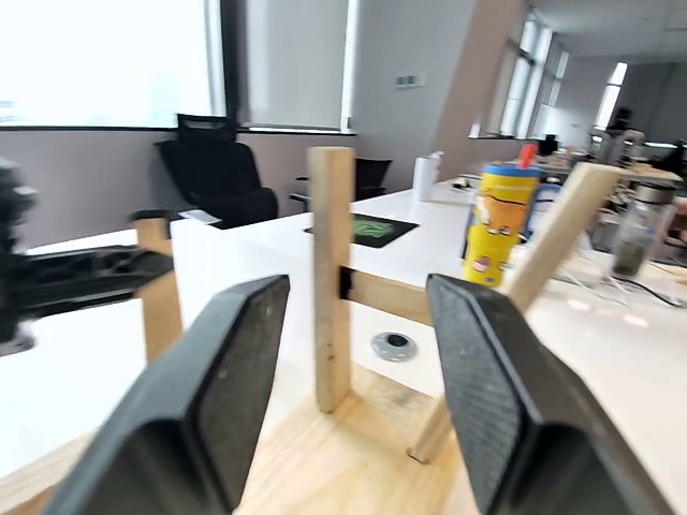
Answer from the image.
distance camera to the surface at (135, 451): 49 millimetres.
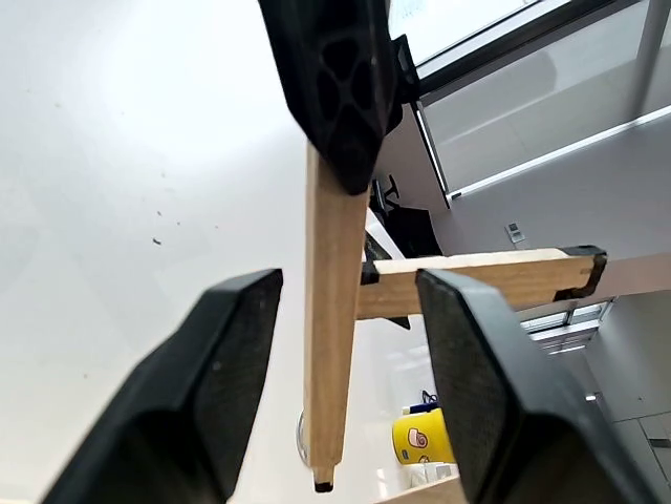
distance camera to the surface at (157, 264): 234 millimetres.
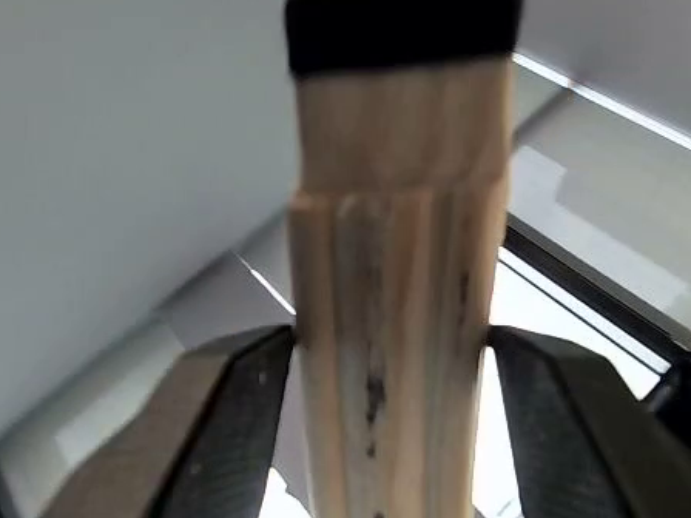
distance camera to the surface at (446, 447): 93 millimetres.
